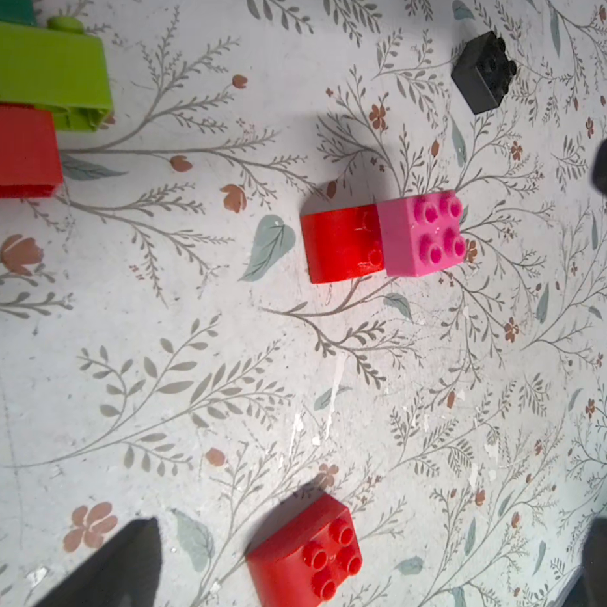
estimated width of the black brick at column 485, row 71 = 0.04 m.
deeper object, the black brick at column 485, row 71 vs the loose red brick at column 304, row 559 = The black brick.
the black brick at column 485, row 71 ↔ the loose red brick at column 304, row 559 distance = 0.27 m.
